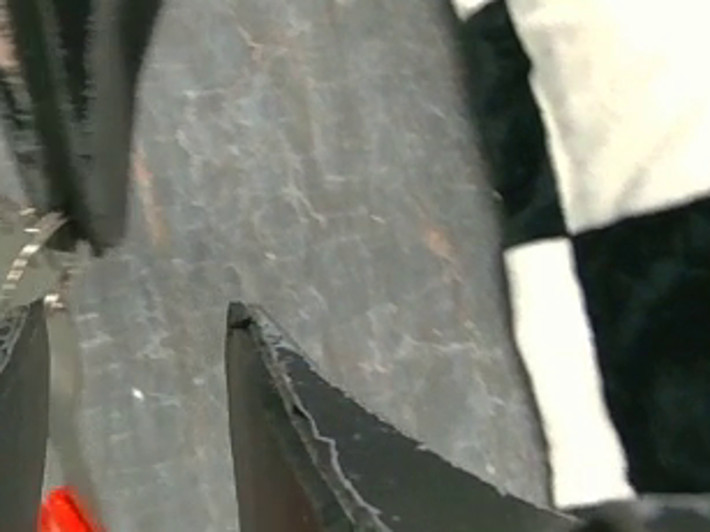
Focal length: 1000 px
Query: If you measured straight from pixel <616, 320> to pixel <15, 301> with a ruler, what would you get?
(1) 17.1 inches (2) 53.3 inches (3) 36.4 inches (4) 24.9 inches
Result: (1)
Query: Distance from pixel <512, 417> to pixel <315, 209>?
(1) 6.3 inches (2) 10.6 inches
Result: (1)
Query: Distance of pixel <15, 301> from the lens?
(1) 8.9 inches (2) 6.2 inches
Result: (2)
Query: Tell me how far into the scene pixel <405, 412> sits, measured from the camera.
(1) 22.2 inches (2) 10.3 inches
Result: (1)
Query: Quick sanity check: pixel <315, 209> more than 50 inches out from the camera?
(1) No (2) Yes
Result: (1)
